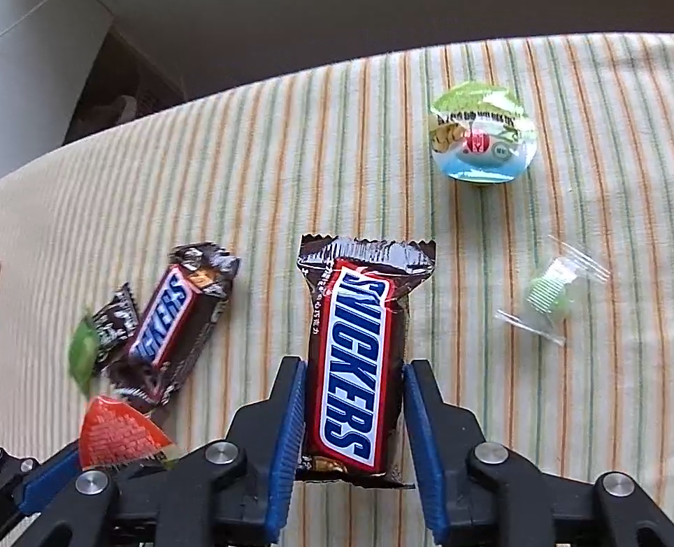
Pixel (112, 506): less than 5 in from camera? Answer yes or no.
Yes

Which is the far one, pixel (221, 123) or pixel (479, 434)?
I'd go with pixel (221, 123).

How far into the scene is pixel (448, 34), counting from the camera? No need to be exact.
I'd say 23 in.

the depth at pixel (543, 90)? No need to be exact.
Its depth is about 6 in.

depth of pixel (119, 121)
No need to be exact.
I'd estimate 25 in.

Find the distance between pixel (112, 506) and pixel (479, 434). No need to be exact.
About 3 in apart.

